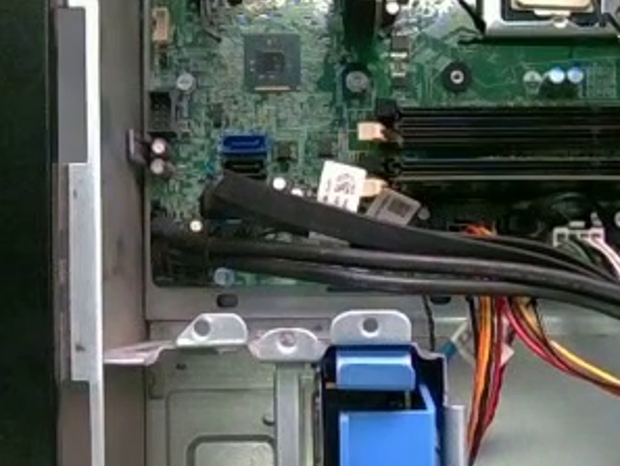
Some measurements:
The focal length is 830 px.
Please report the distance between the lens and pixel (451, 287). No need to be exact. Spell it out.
Twenty-five centimetres
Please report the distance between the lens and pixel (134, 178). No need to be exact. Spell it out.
Thirty-one centimetres
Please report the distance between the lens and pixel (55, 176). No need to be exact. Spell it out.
Seventeen centimetres
